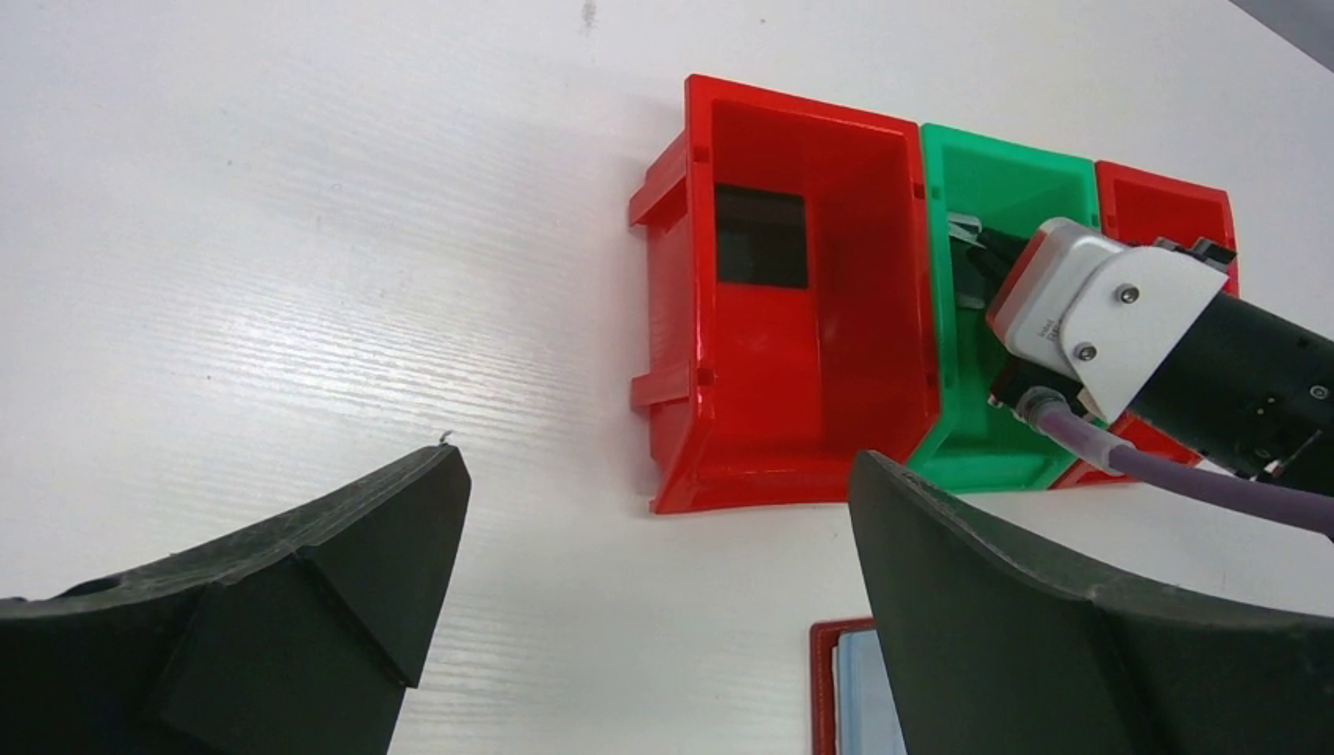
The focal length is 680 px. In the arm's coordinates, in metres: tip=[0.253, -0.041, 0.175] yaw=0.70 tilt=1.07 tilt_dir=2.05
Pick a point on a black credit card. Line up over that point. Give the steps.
Black credit card: pixel (760, 236)
Spot straight below the gripper: (523, 470)
Offset right in the picture ~ 0.122 m
Offset up in the picture ~ 0.128 m
Picture right, in the arm's axes = (cos(yaw), sin(yaw)) = (cos(0.70), sin(0.70)) = (0.765, 0.644)
Picture up, in the arm's axes = (-sin(yaw), cos(yaw)) = (-0.644, 0.765)
Move = offset right * picture right + offset up * picture up = 0.122 * (0.765, 0.644) + 0.128 * (-0.644, 0.765) = (0.011, 0.176) m
New position = tip + move = (0.253, -0.041) + (0.011, 0.176) = (0.264, 0.135) m
Length of the move = sqrt(0.011**2 + 0.176**2) = 0.176 m
Lined up already (within 0.02 m)? 0.176 >= 0.02, so no
